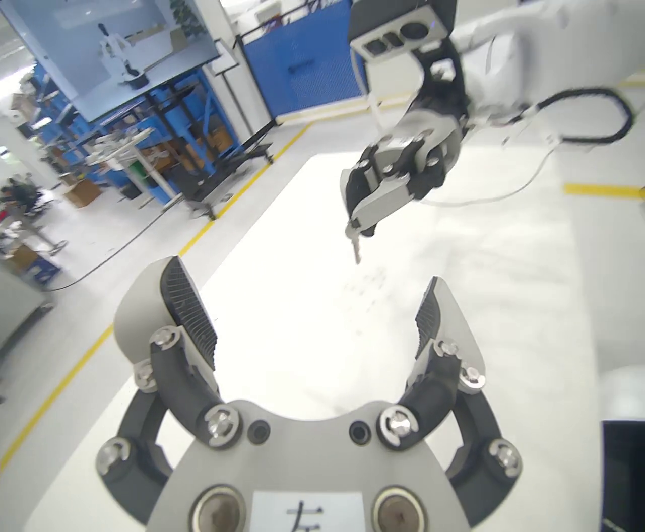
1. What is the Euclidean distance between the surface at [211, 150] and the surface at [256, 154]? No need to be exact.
0.5 m.
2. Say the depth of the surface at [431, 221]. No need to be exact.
0.4 m.
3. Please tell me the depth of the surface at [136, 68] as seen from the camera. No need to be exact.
1.7 m.
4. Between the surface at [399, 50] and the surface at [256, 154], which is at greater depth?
The surface at [256, 154].
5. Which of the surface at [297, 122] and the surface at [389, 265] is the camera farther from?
The surface at [297, 122].
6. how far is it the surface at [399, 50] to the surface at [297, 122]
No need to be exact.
3.7 m.
